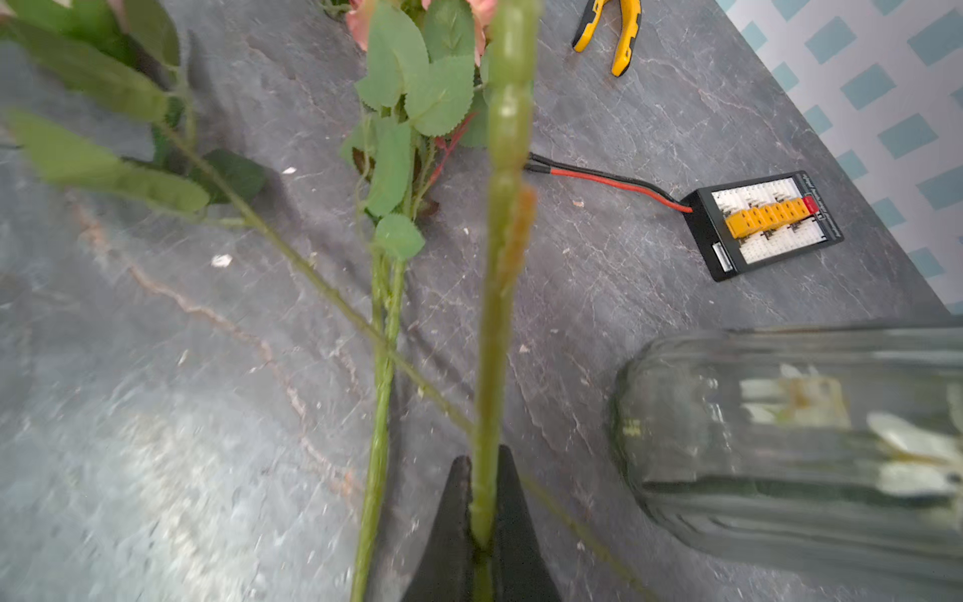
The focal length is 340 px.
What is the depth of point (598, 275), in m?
0.233
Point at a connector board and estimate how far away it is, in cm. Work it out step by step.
Location: (764, 220)
Opposite edges: (748, 180), (775, 260)
Size in the image = √((775 − 748)² + (260 − 180)²) = 84 px
Real size ≈ 6.7 cm
Distance = focal length × real size ÷ size in the image = 340 × 6.7 ÷ 84 = 27.1 cm
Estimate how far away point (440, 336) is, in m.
0.190
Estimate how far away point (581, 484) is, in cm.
18.7
